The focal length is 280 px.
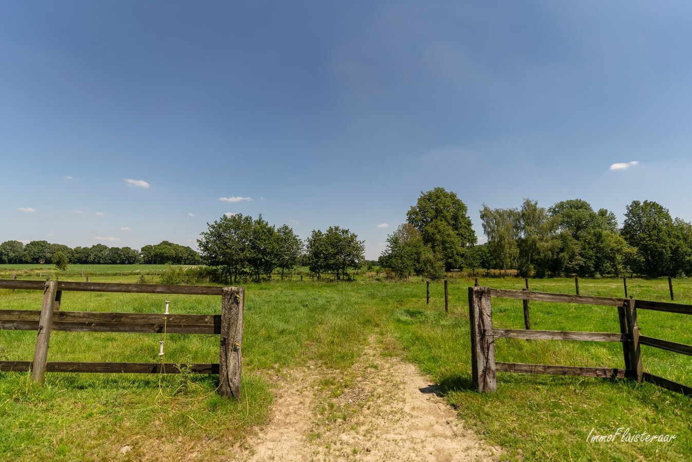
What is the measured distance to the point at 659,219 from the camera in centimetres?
5281

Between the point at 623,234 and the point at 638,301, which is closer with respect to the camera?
the point at 638,301

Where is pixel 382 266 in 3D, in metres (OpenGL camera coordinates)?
(5.79, -5.58, -44.59)

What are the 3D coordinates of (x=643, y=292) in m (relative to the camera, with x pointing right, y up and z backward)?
(22.65, -4.68, -21.41)

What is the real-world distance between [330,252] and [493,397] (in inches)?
1335

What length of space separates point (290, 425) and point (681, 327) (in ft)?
45.5

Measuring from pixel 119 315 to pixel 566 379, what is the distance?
8.08 m

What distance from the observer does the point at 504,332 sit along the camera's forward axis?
4969 millimetres

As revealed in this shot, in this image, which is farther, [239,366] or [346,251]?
[346,251]

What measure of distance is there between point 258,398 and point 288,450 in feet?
4.62

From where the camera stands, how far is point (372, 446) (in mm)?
3783

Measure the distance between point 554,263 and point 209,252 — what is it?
55.5 metres

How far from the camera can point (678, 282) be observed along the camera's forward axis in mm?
32312

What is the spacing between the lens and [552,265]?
162 feet

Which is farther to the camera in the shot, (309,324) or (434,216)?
(434,216)

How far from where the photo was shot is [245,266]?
120 ft

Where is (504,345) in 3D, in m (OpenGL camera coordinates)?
(4.22, -3.05, -7.49)

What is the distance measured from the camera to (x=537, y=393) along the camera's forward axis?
15.7 feet

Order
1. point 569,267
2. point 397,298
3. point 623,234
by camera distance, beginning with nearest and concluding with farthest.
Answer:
point 397,298 → point 569,267 → point 623,234

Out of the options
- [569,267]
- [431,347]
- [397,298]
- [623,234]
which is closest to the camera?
[431,347]

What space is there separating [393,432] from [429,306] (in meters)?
11.8

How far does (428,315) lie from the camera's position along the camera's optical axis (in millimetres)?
12398

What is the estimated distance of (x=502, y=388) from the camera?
4.96 metres
